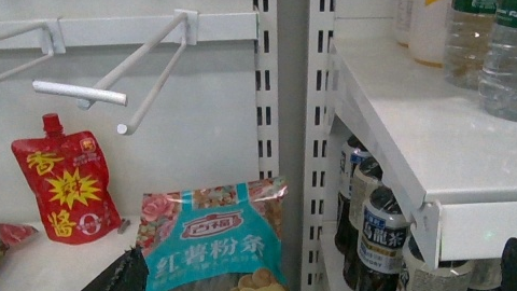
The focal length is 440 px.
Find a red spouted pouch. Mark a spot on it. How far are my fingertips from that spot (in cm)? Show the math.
Where the fingertips would meet: pixel (321, 269), depth ≈ 10.0 cm
Red spouted pouch: pixel (63, 165), depth ≈ 52.1 cm
Forward = object depth - fingertip depth = 52.1 - 10.0 = 42.1 cm
Right of the fingertips ≈ -27.5 cm
Down from the fingertips ≈ -3.0 cm
Total distance = sqrt(forward^2 + right^2 + down^2) = sqrt(42.1^2 + (-27.5)^2 + (-3.0)^2) = 50.4 cm
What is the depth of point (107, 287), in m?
0.082
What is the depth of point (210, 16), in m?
0.480
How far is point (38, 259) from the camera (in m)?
0.545
